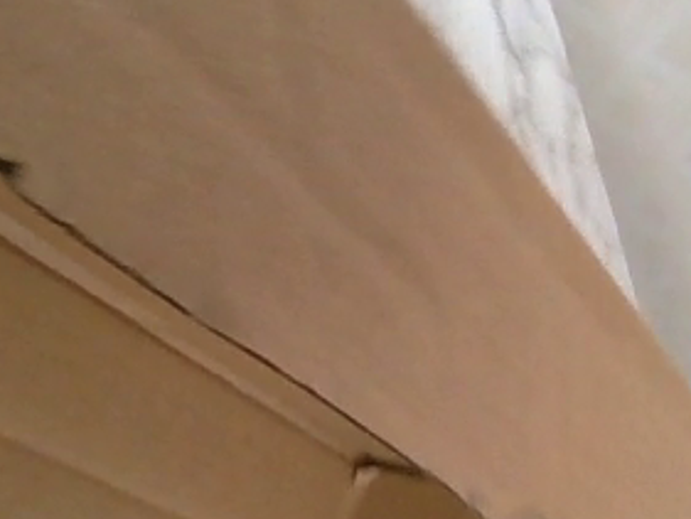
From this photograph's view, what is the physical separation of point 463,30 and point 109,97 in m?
0.338

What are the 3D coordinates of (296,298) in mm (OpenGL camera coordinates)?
(-5, -4, -106)

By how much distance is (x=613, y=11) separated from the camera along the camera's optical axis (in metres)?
0.464

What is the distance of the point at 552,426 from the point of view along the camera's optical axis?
6.02 inches

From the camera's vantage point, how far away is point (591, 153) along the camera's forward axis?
0.497 metres

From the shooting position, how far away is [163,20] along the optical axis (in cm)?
8.9

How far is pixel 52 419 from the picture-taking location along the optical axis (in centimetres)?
26.3

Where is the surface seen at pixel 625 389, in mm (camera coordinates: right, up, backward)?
(50, -23, -171)

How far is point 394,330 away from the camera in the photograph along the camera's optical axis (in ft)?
0.394

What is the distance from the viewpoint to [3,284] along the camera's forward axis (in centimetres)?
25.0

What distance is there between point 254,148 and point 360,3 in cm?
2.3

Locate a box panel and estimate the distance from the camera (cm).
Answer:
(158,163), 9.1 cm

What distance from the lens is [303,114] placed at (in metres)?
0.104

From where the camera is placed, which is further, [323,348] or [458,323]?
[458,323]

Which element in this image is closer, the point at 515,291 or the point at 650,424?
the point at 515,291

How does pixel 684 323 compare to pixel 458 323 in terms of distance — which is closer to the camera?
pixel 458 323

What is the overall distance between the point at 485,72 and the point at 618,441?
273 mm

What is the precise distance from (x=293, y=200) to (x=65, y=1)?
33 millimetres
